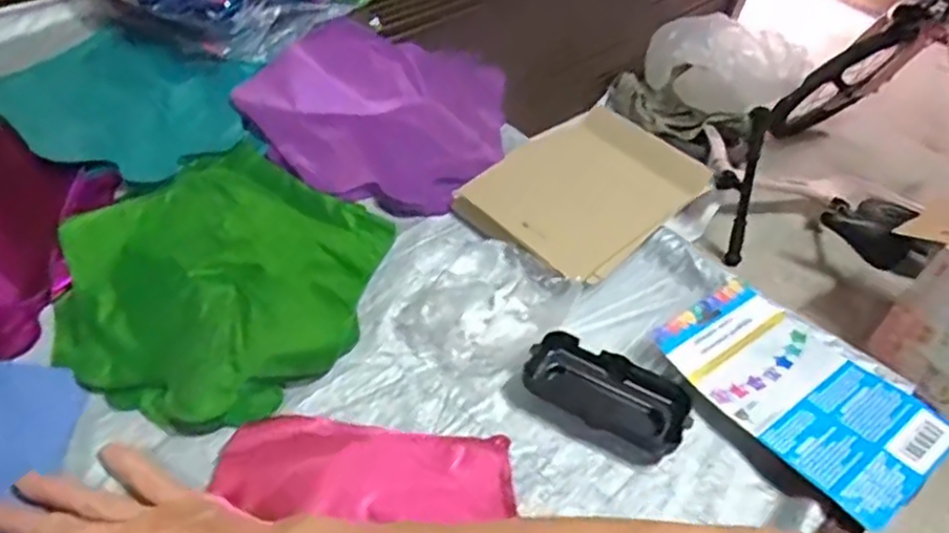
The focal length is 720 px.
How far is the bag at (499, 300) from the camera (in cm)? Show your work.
Edge pixels: (536, 261), (439, 364)
Real size ≈ 10.4 cm
Size in pixels = √((536 − 439)² + (364 − 261)²) = 141 px
Depth = focal length × real size / size in pixels = 720 × 10.4 / 141 = 53.1 cm
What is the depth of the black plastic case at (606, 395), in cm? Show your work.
Edge pixels: (530, 353), (683, 430)
Real size ≈ 11.6 cm
Size in pixels = √((683 − 530)² + (430 − 353)²) = 171 px
Depth = focal length × real size / size in pixels = 720 × 11.6 / 171 = 48.8 cm
